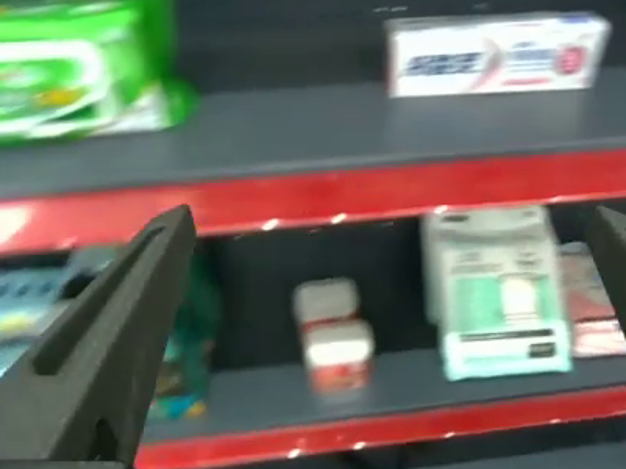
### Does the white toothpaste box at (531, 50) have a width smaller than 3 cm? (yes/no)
no

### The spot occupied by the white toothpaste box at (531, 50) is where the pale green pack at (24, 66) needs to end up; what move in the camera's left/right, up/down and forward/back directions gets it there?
right by 41.9 cm, up by 3.5 cm, forward by 5.8 cm

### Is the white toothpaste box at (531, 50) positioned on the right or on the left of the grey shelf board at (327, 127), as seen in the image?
right

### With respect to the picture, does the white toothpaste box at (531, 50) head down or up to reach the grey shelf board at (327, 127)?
down

